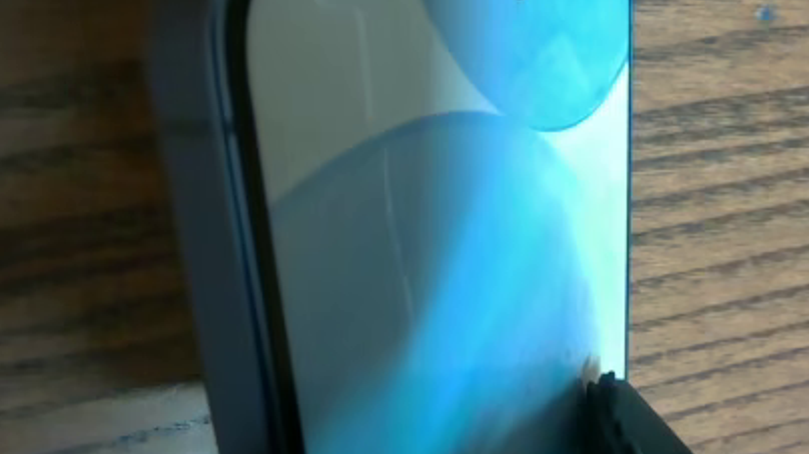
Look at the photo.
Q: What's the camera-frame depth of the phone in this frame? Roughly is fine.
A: It's about 6 centimeters away.
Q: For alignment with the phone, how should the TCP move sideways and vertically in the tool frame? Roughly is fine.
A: Jog 0 centimeters left and 6 centimeters up.
